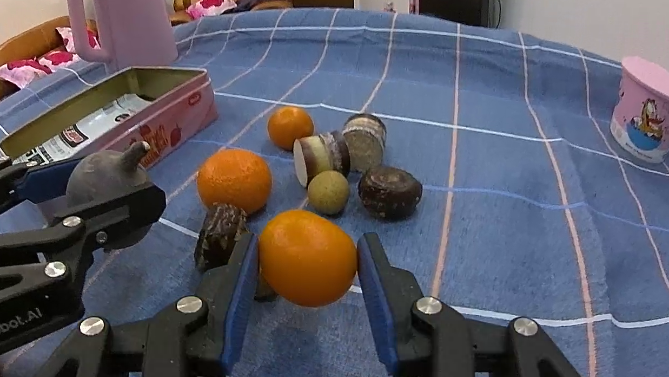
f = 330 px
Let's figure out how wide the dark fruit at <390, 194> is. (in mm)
Around 36 mm.
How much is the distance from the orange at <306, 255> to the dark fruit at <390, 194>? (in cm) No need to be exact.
Around 9 cm.
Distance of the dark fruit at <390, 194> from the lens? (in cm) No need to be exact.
Around 18 cm.
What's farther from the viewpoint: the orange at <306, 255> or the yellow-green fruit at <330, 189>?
The yellow-green fruit.
